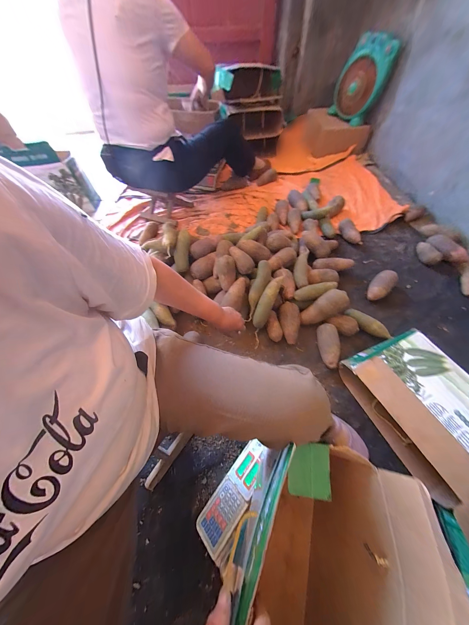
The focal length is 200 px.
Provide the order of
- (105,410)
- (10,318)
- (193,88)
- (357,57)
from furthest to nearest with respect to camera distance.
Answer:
(357,57) > (193,88) > (105,410) > (10,318)

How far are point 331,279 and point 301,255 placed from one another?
16.1 centimetres

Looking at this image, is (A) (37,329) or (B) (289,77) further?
(B) (289,77)

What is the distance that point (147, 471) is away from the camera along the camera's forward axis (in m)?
0.59

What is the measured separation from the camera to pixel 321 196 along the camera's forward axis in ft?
3.79

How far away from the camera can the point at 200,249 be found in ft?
2.80

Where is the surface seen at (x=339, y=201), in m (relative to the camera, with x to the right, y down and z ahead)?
(0.523, -0.553, 1.013)

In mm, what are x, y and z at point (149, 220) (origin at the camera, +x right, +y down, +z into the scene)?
(-453, -493, 1085)

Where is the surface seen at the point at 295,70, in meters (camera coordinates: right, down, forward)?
(0.442, -1.749, 1.468)

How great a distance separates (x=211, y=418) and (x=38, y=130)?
4.305 feet

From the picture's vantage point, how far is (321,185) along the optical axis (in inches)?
48.96

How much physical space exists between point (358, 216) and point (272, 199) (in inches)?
19.27

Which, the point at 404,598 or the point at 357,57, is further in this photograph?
the point at 357,57

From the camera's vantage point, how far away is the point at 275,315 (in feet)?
2.53

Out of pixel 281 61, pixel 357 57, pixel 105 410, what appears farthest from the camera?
pixel 281 61

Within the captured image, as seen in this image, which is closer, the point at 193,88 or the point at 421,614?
the point at 421,614

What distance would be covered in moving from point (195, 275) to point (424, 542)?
0.82 m

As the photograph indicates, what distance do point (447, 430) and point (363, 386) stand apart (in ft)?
0.64

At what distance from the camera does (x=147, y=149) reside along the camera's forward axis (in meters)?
0.76

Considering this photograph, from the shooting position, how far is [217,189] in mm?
1237

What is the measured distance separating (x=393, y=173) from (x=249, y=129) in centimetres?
86.7

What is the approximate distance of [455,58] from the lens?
0.80m

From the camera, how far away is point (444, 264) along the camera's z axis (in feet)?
2.87
